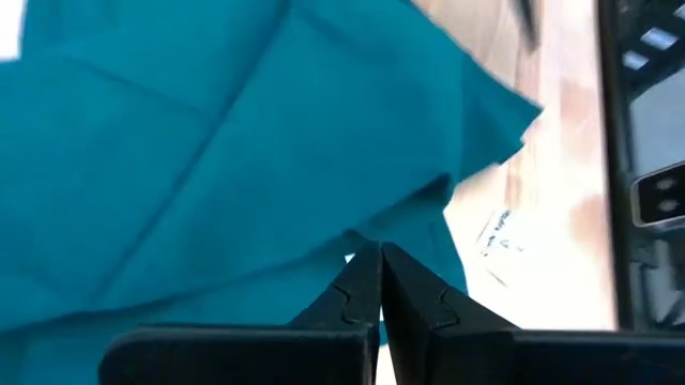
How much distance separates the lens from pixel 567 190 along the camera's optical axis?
0.275 meters

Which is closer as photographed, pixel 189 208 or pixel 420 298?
pixel 420 298

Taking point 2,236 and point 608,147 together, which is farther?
point 608,147

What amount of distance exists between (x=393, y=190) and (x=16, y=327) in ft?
0.666

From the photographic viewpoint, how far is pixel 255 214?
0.202 meters

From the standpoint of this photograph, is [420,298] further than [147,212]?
No

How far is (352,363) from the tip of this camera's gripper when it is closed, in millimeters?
74

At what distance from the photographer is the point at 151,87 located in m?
0.212

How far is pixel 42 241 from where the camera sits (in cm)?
16.8

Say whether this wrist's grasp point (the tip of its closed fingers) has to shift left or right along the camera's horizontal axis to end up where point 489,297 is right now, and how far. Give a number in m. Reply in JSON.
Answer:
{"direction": "right", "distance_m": 0.082}

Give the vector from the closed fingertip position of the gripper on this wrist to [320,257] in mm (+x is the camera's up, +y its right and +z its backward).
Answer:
(-16, -25, -93)

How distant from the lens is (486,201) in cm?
25.0

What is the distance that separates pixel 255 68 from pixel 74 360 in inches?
7.53

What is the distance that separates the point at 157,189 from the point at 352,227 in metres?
0.113

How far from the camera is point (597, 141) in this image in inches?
12.16

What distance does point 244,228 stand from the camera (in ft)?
0.646

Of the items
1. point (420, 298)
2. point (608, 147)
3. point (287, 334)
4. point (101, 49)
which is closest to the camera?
point (287, 334)

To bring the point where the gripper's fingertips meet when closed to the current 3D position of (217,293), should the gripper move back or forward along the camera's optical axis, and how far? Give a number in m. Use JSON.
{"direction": "forward", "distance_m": 0.073}

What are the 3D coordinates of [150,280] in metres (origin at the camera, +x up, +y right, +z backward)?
(-0.042, -0.098, -0.173)

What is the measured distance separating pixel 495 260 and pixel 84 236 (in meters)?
0.241

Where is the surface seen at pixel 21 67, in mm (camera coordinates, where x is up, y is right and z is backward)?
(74, -185, -196)

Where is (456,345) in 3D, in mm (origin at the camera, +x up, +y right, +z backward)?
(-21, 16, -49)

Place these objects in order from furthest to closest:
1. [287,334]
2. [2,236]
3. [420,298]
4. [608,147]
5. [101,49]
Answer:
[608,147]
[101,49]
[2,236]
[420,298]
[287,334]

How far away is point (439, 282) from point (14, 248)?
0.654 feet

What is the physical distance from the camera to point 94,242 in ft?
0.571

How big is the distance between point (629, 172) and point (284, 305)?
31.2cm

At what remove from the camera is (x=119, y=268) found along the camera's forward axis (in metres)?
0.173
